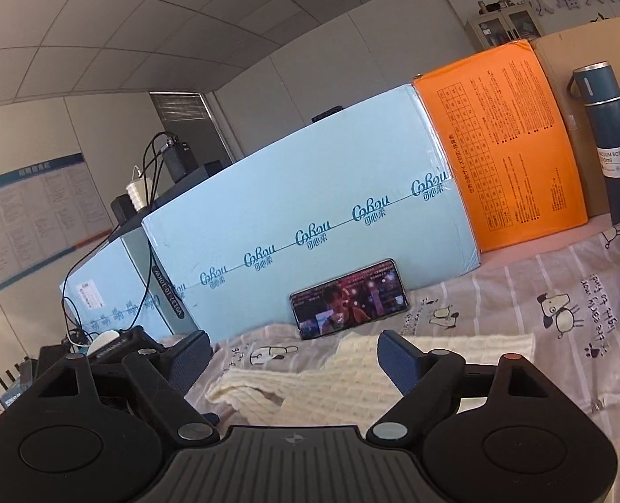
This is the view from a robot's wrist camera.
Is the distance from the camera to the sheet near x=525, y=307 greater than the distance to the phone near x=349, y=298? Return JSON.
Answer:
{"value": false}
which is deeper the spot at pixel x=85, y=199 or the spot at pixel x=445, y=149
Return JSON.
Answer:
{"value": "spot at pixel x=85, y=199"}
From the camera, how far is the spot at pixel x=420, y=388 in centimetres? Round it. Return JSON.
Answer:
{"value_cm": 7}
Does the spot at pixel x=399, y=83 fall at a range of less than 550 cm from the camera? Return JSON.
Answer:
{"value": true}
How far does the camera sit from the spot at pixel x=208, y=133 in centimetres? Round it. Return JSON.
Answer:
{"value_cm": 400}
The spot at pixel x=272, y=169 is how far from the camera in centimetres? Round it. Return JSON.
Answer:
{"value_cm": 45}
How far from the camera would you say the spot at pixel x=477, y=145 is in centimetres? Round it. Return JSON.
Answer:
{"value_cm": 42}
